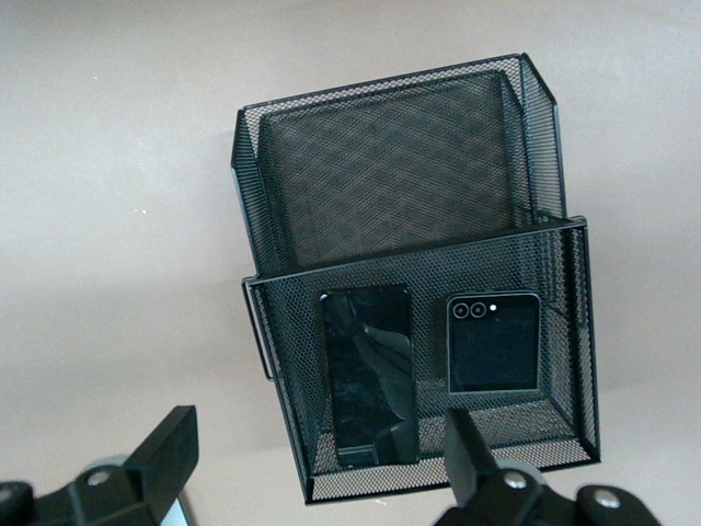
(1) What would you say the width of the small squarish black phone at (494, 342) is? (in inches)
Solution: 2.8 in
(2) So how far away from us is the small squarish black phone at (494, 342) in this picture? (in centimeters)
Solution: 32.8 cm
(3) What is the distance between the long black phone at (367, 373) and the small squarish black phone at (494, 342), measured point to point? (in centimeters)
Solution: 10.2 cm
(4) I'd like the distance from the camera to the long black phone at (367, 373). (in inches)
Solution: 13.3 in
